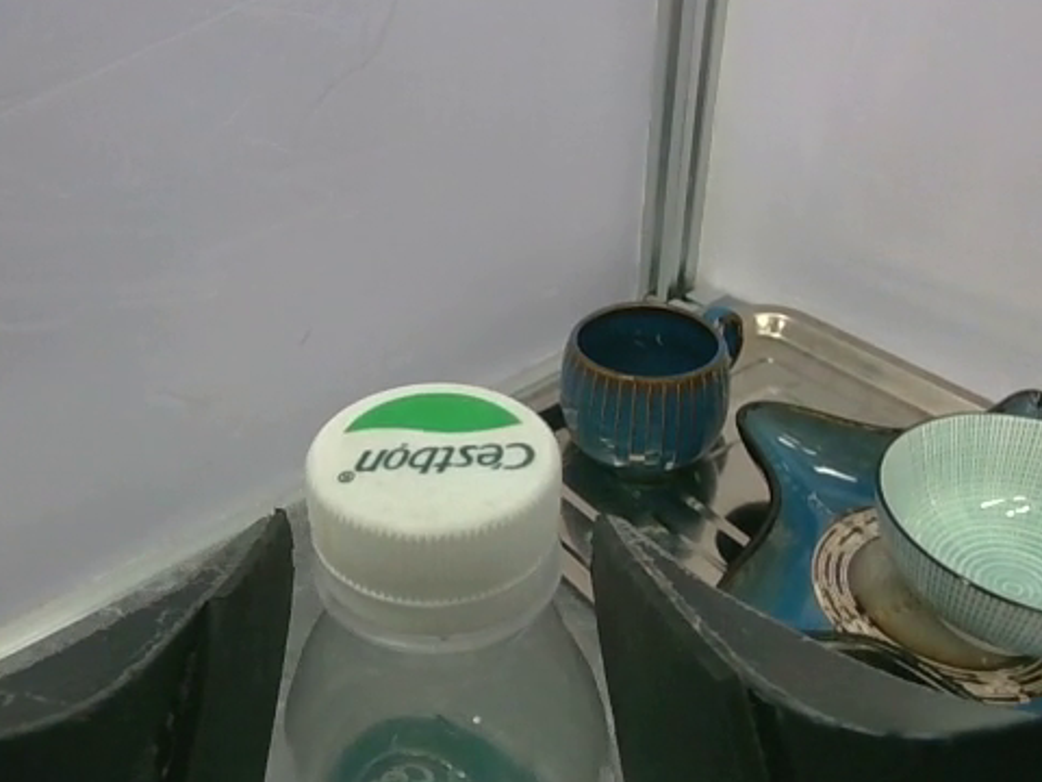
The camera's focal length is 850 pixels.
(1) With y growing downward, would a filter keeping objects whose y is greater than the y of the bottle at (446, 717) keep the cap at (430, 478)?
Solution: no
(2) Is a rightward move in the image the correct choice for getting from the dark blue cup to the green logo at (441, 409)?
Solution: no
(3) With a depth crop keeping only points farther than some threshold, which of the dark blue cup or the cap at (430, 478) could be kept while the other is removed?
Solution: the dark blue cup
